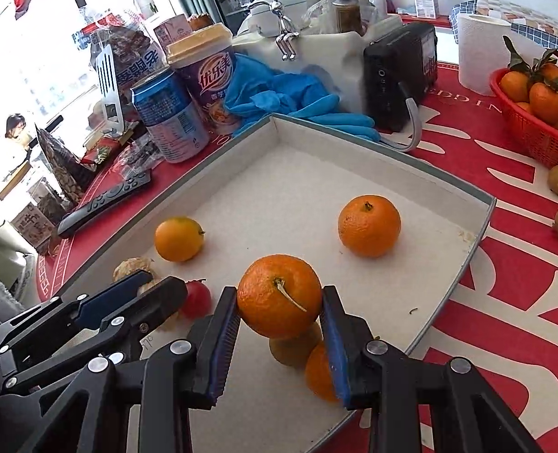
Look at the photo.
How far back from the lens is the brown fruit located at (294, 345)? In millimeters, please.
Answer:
122 millimeters
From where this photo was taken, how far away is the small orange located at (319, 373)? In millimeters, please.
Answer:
105 millimeters
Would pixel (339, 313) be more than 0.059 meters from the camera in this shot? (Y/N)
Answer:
Y
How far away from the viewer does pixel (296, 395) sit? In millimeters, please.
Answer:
125 millimeters
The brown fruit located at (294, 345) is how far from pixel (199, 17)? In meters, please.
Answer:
2.138 meters
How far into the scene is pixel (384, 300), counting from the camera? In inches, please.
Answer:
5.7 inches
